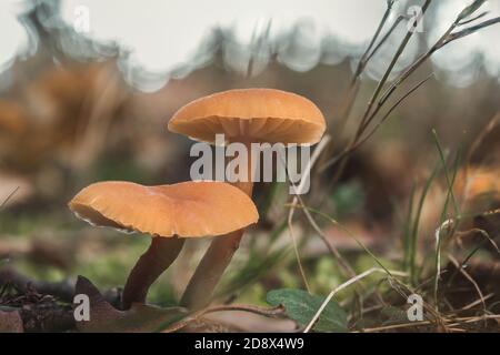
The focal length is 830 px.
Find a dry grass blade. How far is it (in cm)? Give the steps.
Position in the image: (296, 199)
Endpoints: (308, 291), (323, 137)
Size in pixels = sqrt((323 - 308)**2 + (291 - 137)**2) = 155 px
Actual size ~ 5.0 cm
Distance from the camera = focal length * actual size / size in pixels = 830 * 5.0 / 155 = 26.8 cm
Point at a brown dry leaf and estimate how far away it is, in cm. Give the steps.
Position in the image: (122, 317)
Endpoints: (76, 293), (186, 315)
Size in pixels = sqrt((186 - 76)**2 + (315 - 293)**2) = 112 px
Actual size ~ 2.8 cm
Distance from the camera = focal length * actual size / size in pixels = 830 * 2.8 / 112 = 20.8 cm
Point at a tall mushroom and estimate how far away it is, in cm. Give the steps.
Position in the image: (241, 129)
Endpoints: (188, 306), (266, 89)
Size in pixels = sqrt((266 - 188)**2 + (306 - 89)**2) = 231 px
Actual size ~ 6.2 cm
Distance from the camera = focal length * actual size / size in pixels = 830 * 6.2 / 231 = 22.3 cm
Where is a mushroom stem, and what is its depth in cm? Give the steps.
Position in the image: (216, 254)
Endpoints: (193, 307), (249, 143)
Size in pixels = sqrt((249 - 193)**2 + (307 - 143)**2) = 173 px
Actual size ~ 4.7 cm
Distance from the camera = focal length * actual size / size in pixels = 830 * 4.7 / 173 = 22.5 cm
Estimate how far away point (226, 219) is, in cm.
20.0
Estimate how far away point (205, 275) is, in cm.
22.5
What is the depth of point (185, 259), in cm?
28.9
